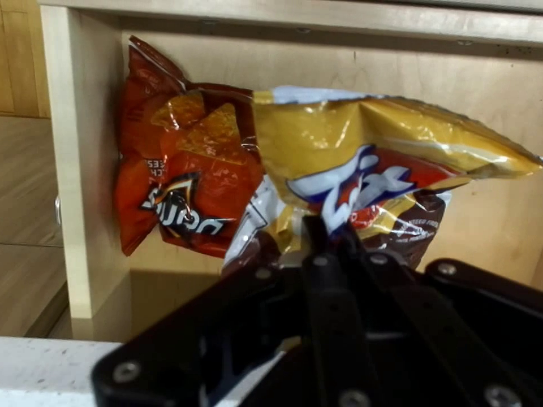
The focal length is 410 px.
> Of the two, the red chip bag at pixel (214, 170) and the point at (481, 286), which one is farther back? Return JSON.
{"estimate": "red chip bag at pixel (214, 170)"}
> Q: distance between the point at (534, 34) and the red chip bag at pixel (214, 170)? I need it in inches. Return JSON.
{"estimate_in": 7.1}
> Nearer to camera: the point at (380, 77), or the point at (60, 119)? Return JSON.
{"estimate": "point at (60, 119)"}
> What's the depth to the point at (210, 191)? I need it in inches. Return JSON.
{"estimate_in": 10.3}
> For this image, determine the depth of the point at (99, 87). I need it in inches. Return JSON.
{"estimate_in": 9.7}
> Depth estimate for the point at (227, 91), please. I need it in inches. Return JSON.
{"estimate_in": 10.7}
